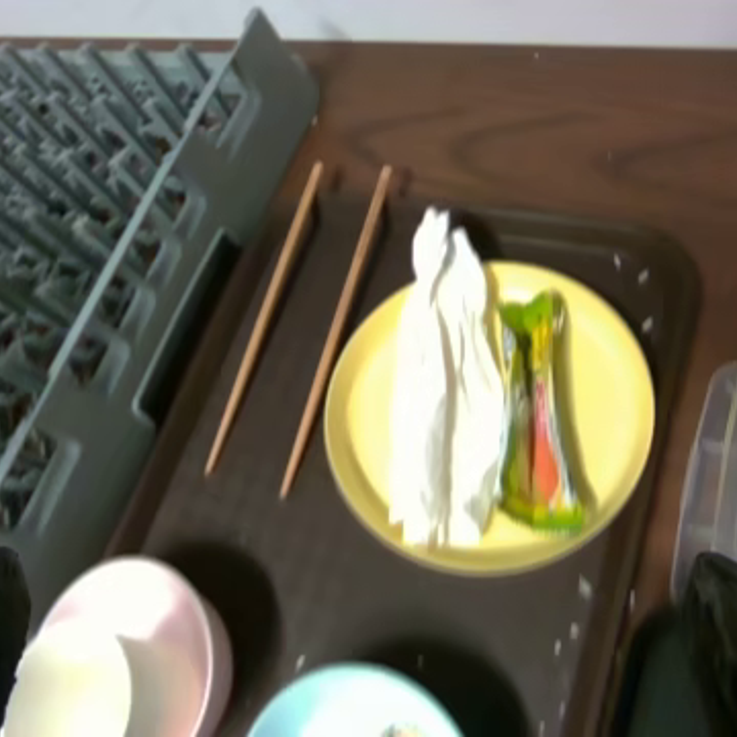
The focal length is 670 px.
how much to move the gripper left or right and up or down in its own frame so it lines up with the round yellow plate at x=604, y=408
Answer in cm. Right 13.9 centimetres; down 9.9 centimetres
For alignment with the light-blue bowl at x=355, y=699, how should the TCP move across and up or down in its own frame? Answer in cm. Right 0.4 centimetres; down 21.7 centimetres
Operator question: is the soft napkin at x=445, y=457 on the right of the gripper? Yes
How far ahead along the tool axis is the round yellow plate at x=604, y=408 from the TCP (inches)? 9.7 inches
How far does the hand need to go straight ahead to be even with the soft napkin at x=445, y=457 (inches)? 9.7 inches
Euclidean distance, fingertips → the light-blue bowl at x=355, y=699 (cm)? 26.9 centimetres
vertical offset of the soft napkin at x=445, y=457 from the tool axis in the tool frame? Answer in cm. Down 13.0 centimetres
